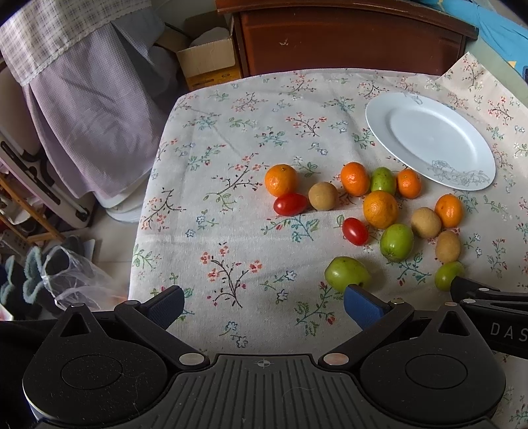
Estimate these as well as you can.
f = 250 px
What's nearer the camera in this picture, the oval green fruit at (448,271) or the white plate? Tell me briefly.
It looks like the oval green fruit is nearer.

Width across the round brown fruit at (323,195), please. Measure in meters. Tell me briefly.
0.027 m or so.

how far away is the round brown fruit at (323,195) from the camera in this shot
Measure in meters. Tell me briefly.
0.209 m, roughly.

